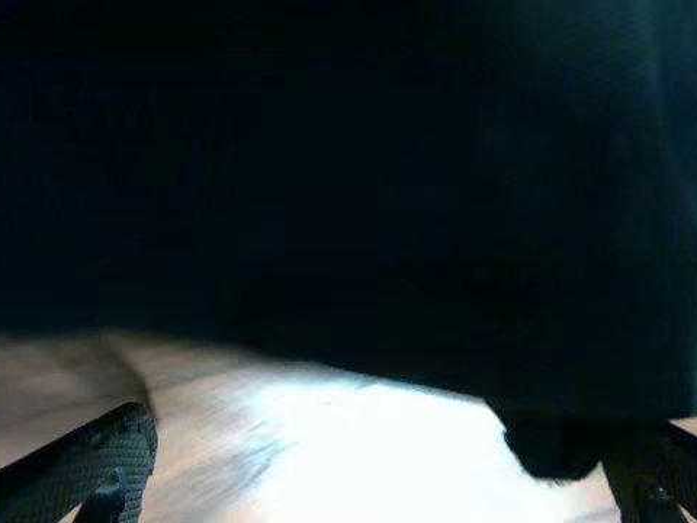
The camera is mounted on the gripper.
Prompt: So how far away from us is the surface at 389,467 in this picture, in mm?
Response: 111 mm

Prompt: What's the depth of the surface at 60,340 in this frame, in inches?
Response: 3.7 in

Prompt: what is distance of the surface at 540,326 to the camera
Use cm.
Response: 10.2 cm

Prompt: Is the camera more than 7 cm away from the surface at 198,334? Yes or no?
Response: yes

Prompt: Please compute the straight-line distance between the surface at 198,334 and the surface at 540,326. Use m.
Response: 0.073 m

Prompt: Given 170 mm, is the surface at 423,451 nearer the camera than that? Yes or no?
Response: yes

